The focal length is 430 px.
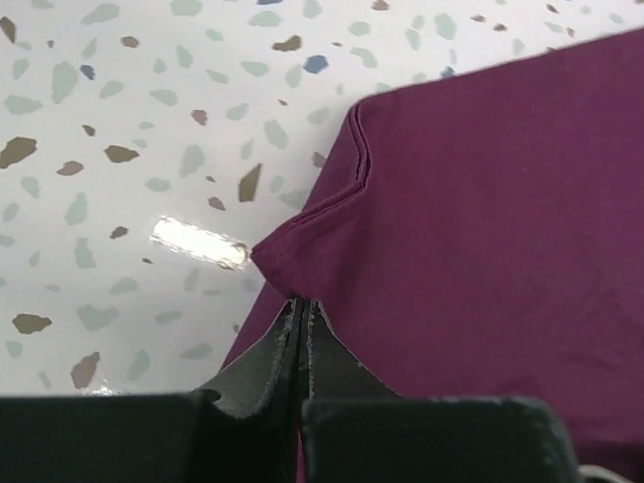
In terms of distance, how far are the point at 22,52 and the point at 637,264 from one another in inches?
16.05

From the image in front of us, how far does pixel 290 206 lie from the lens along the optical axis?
10.20 inches

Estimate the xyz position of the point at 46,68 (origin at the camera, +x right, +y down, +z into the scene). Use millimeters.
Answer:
(-167, -104, 258)

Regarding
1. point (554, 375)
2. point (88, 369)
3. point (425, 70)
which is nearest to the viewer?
point (88, 369)

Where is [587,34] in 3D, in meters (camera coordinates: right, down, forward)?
(0.190, -0.148, 0.299)

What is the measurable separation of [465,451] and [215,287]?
0.229m

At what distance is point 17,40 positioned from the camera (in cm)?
25.9

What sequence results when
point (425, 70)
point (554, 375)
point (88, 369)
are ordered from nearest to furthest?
1. point (88, 369)
2. point (554, 375)
3. point (425, 70)

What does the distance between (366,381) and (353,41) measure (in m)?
0.254

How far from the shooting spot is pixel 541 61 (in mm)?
290

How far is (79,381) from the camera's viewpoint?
234 mm

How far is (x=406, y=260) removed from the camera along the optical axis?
258 millimetres

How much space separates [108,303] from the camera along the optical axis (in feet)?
0.793

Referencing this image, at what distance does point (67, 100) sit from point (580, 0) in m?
0.355

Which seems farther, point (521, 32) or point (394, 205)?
point (521, 32)

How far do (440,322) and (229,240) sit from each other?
134 millimetres

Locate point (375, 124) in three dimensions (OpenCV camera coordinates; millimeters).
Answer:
(34, -73, 267)

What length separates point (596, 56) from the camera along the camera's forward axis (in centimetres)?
29.3

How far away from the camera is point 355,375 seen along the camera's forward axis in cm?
8.4

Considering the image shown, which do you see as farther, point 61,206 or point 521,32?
point 521,32

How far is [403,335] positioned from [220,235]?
122 mm

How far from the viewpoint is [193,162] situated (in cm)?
25.8

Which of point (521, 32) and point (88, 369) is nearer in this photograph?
point (88, 369)
